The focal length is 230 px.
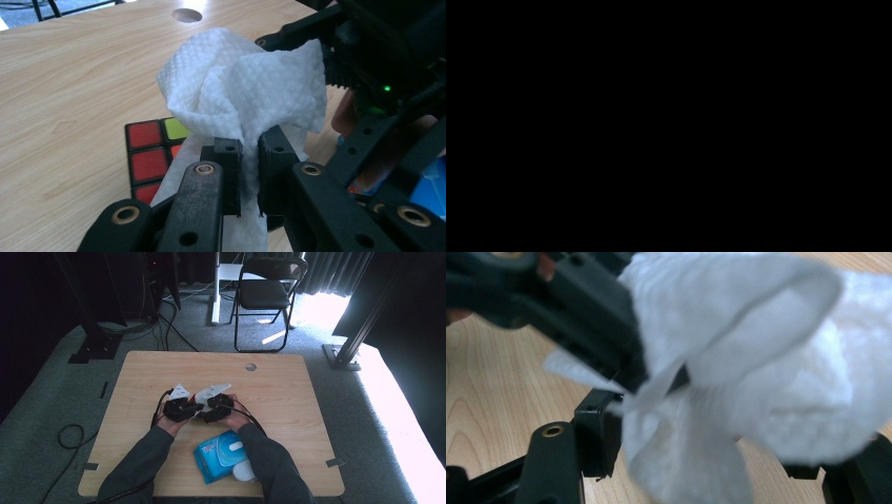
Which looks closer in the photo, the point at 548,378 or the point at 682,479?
the point at 682,479

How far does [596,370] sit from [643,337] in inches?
0.50

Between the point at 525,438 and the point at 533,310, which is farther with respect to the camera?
the point at 525,438

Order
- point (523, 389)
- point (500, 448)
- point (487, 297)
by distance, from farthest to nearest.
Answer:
1. point (523, 389)
2. point (500, 448)
3. point (487, 297)

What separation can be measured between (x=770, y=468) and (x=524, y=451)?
16.1 cm

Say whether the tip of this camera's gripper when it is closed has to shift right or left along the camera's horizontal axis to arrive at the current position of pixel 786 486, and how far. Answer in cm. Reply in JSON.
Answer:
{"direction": "right", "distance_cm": 6.4}

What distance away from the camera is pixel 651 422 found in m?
0.059

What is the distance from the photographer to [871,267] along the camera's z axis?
0.262m

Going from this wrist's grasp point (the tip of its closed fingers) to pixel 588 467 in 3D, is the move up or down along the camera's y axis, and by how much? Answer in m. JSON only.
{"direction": "down", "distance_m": 0.020}

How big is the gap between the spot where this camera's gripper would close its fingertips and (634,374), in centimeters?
6.4

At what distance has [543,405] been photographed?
0.549ft

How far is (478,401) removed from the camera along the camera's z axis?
0.168 metres

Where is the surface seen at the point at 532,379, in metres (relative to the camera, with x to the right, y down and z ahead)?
(-0.107, 0.001, 0.179)

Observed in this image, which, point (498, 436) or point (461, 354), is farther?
point (461, 354)

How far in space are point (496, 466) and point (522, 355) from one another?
0.090 m

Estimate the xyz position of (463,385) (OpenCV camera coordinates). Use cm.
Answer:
(-15.9, 0.5, 17.6)

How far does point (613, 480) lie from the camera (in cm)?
14.2

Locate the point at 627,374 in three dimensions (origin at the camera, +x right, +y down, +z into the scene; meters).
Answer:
(-0.009, -0.001, 0.051)

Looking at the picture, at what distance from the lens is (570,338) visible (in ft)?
0.155

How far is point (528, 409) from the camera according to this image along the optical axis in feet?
0.543

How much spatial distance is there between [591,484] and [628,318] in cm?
12.9

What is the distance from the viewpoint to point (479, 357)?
0.620 ft

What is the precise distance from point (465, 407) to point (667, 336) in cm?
19.1

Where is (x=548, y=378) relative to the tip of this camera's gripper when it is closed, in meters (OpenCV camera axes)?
(-0.103, -0.006, 0.067)

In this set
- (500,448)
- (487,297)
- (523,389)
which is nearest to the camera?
(487,297)

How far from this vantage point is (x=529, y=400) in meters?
0.169
